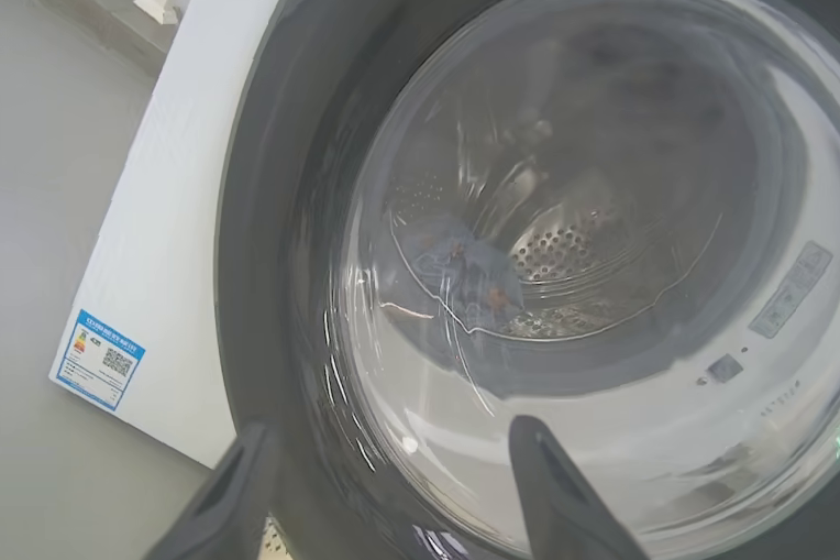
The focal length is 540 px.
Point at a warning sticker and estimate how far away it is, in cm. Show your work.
Position in the image: (103, 357)
Edge pixels: (67, 343), (130, 378)
Span in the image = sqrt((130 - 67)^2 + (378 - 343)^2) = 72 px
Real span ≈ 6.8 cm
Depth = focal length * real span / span in the image = 540 * 6.8 / 72 = 51.0 cm
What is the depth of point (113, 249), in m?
0.444
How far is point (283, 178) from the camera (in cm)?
36.6
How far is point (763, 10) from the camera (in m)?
0.313
